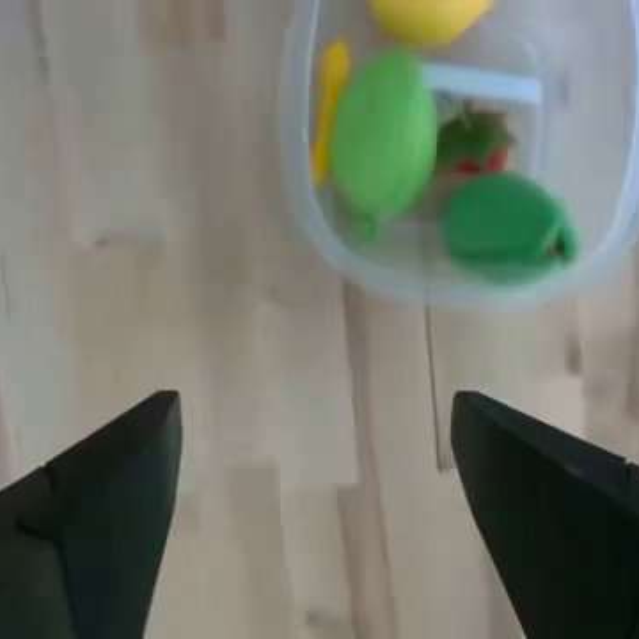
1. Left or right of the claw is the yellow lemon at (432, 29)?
Hmm, right.
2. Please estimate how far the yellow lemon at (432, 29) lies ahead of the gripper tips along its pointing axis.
Looks like 7.4 inches.
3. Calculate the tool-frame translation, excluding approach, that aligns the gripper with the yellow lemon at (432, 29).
The gripper should go 2.3 inches to the right and 3.4 inches up.
